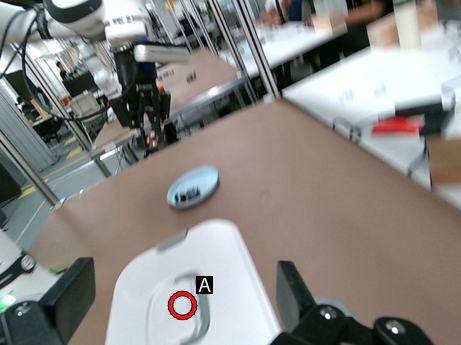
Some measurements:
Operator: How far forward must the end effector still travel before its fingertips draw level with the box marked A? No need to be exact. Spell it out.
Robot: Two hundred forty millimetres
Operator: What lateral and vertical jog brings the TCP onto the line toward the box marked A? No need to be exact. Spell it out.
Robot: Twenty-three millimetres left, one hundred seventy-six millimetres down
